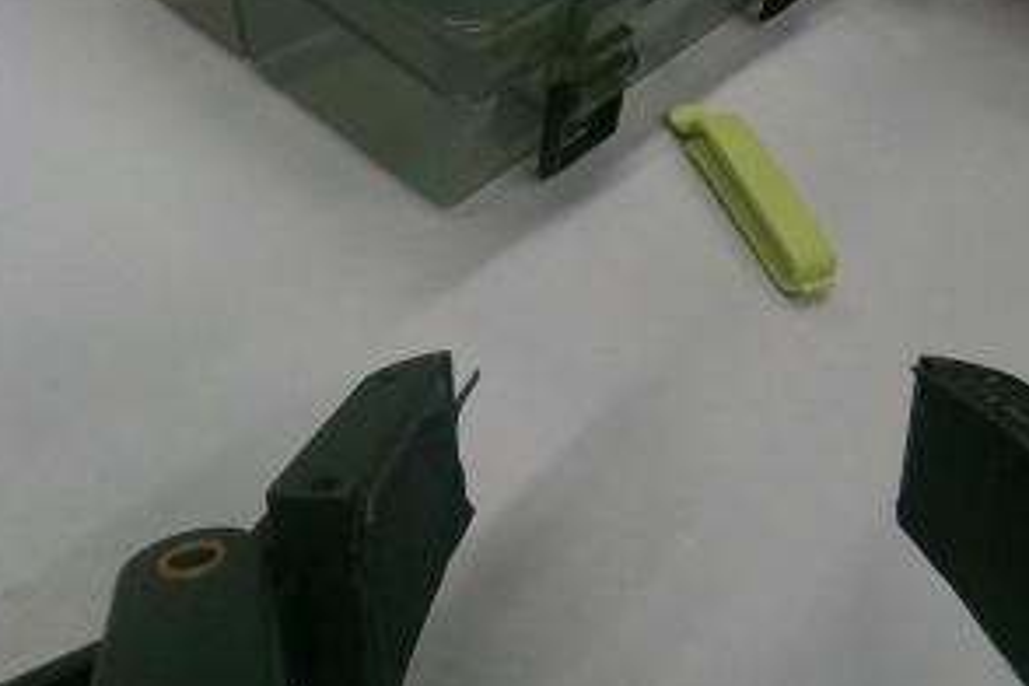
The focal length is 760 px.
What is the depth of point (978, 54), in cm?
27.9
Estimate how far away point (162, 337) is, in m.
0.140
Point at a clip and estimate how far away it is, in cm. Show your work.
Position in the image: (757, 197)
Edges: (730, 213), (785, 176)
Apparent size = sqrt((785 - 730)^2 + (213 - 176)^2) = 66 px
Physical size: about 1.6 cm
Depth = focal length * physical size / apparent size = 760 * 1.6 / 66 = 18.4 cm
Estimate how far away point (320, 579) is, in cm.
7.2
